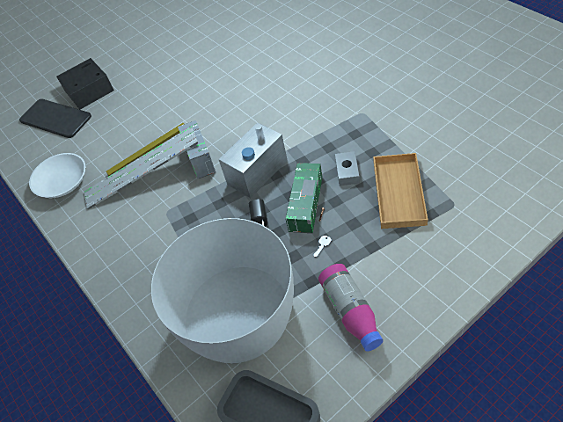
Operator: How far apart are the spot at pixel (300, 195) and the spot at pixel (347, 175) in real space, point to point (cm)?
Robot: 10.0 cm.
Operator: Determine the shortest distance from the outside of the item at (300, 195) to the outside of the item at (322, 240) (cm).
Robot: 1.8 cm.
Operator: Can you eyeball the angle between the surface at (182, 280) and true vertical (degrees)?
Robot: 12°.
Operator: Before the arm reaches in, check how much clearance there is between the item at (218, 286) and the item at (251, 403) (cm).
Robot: 1.5 cm.
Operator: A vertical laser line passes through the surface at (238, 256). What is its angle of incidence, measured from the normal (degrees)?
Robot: 76°.
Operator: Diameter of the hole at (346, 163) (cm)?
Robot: 1.9 cm.
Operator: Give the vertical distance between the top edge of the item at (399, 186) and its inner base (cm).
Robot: 1.5 cm.
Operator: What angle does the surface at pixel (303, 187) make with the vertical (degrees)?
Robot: 90°.
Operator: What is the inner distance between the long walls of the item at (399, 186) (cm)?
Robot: 7.2 cm.
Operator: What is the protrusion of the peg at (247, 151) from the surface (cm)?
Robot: 0.9 cm.
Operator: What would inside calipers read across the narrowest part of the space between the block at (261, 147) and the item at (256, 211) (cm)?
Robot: 3.1 cm.
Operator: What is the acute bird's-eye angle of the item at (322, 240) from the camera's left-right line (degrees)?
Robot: 58°.
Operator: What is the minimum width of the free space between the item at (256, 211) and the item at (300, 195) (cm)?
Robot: 3.7 cm.
